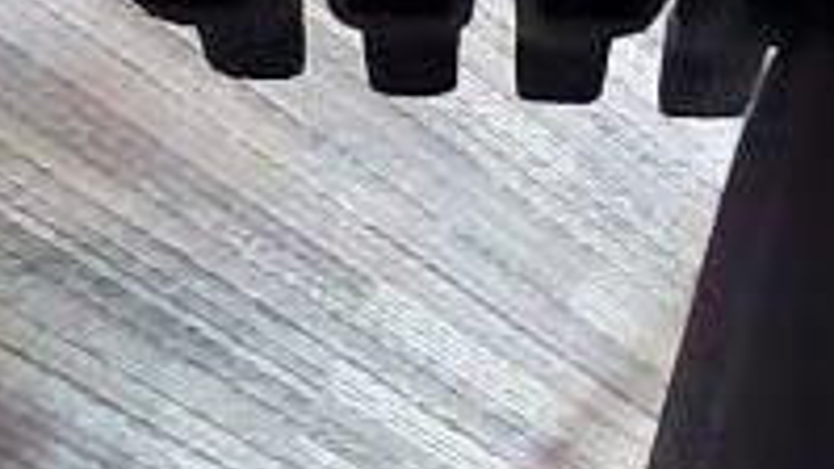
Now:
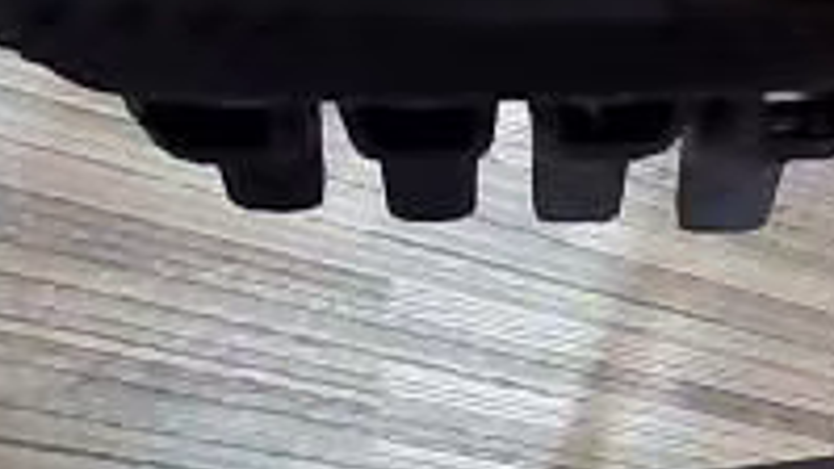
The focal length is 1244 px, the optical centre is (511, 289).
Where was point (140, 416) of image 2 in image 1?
[68, 326]
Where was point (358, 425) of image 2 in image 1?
[287, 413]
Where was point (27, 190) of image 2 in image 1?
[43, 64]
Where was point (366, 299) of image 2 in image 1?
[343, 291]
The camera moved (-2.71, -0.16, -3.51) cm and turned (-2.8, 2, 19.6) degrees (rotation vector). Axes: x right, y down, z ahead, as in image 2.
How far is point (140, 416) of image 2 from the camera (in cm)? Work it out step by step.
Match in image 1: (68, 326)
Lens distortion: small
Corrected for the turn = (68, 326) rotated by (2.8, -2, -19.6) degrees = (49, 422)
Disparity in x = 49 - 140 = -91 px
Pixels from centre = 49 - 511 = -462 px
Depth = (focal length * move right - pixels from centre * move ahead) / disparity = (1244 * (-2.71) - (-462) * (-3.51)) / (-91) = (-3371.24 - 1621.62) / (-91) = -4992.86 / (-91) = 54.9 cm
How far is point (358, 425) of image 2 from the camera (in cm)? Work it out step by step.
Match in image 1: (287, 413)
Lens distortion: small
Corrected for the turn = (287, 413) rotated by (2.8, -2, -19.6) degrees = (288, 429)
Disparity in x = 288 - 358 = -70 px
Pixels from centre = 288 - 511 = -223 px
Depth = (focal length * move right - pixels from centre * move ahead) / disparity = (1244 * (-2.71) - (-223) * (-3.51)) / (-70) = (-3371.24 - 782.73) / (-70) = -4153.97 / (-70) = 59.3 cm
